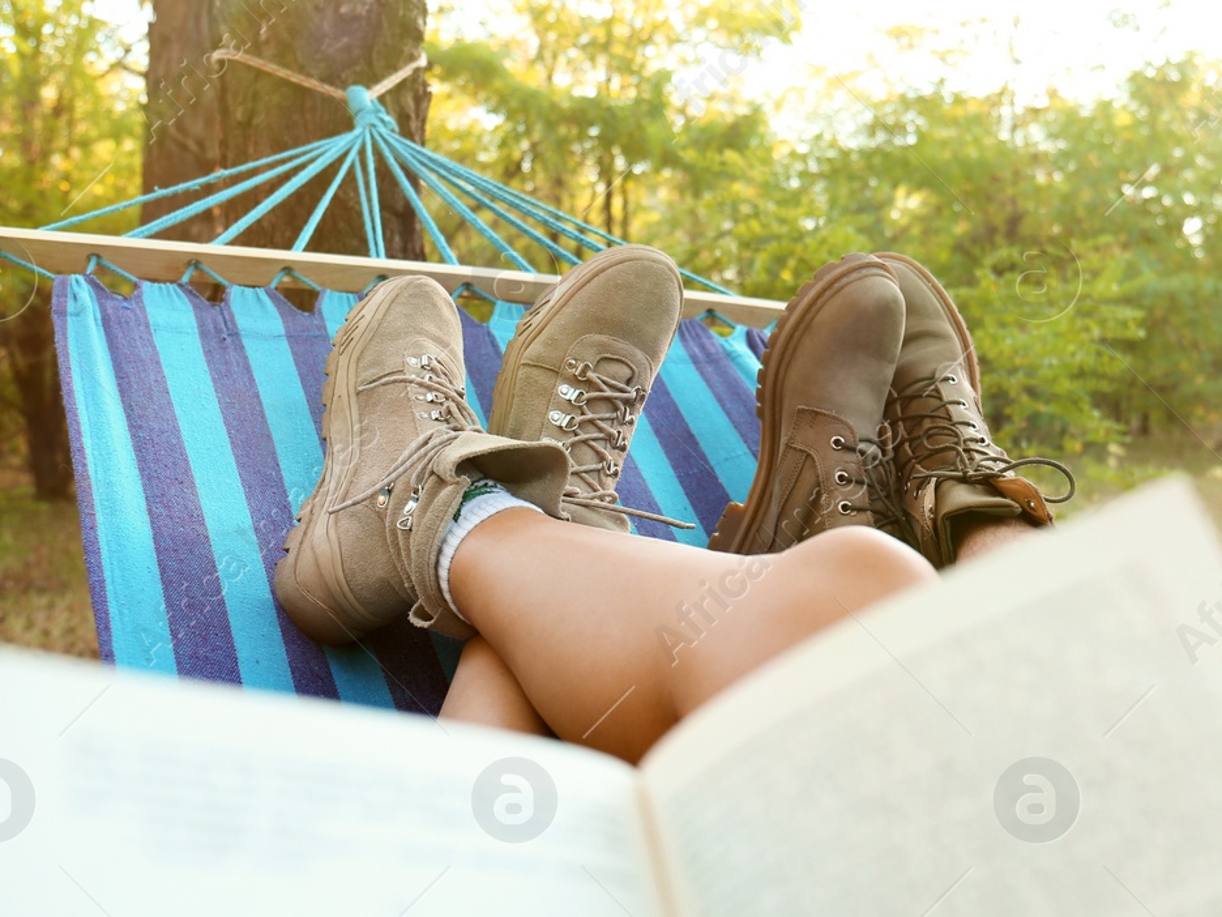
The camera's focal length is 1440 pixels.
Operator: Which object has the greater depth, the hammock at (253, 408) or the white sock at (466, 523)?
Robot: The hammock.
Operator: Estimate the distance from the camera to the hiking boot at (397, 469). I need it in cm.
Robot: 109.8 cm.
Operator: Guess how far pixel (671, 500) is from the lens. I need it in cm.
Robot: 138.9 cm.
Operator: Which is further into the scene, pixel (883, 482) or pixel (1064, 584)?
Robot: Pixel (883, 482).
Operator: Please report the distance between the lens and pixel (1163, 830). I need it in cm.
Robot: 53.1 cm.
